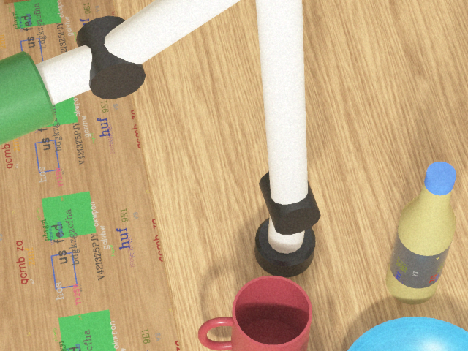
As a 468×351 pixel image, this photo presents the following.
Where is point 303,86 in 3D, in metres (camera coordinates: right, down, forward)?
(0.066, -0.084, 1.257)

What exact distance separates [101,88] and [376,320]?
46.9 centimetres

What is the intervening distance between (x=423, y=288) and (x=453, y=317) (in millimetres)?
58

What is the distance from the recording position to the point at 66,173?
263.8 cm

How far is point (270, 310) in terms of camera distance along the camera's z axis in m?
1.48

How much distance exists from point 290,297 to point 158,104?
0.35 meters

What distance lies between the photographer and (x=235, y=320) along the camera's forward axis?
138.9 centimetres

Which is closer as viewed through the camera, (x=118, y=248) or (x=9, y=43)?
(x=118, y=248)

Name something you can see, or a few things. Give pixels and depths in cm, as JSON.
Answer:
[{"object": "mug", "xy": [265, 318], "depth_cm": 149.8}]

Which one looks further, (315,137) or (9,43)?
(9,43)

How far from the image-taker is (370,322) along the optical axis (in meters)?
1.50

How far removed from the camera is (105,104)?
2.73 m

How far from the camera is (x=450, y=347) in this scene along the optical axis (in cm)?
146.6

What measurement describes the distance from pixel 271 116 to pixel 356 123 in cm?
38.8

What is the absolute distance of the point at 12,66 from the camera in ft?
3.92

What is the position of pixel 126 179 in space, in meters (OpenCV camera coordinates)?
(-0.214, 0.008, 2.634)

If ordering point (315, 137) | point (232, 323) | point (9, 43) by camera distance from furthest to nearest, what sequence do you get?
point (9, 43), point (315, 137), point (232, 323)

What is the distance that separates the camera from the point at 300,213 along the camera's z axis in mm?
1422
